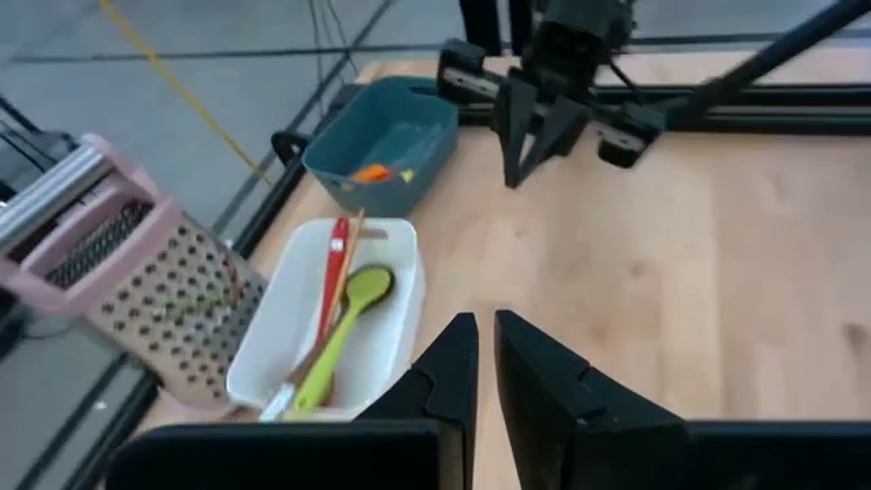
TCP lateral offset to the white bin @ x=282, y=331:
Left by 17 cm
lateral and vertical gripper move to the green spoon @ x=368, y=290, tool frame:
Left by 8 cm, down by 14 cm
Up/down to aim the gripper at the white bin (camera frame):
Down
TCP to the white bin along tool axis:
28 cm
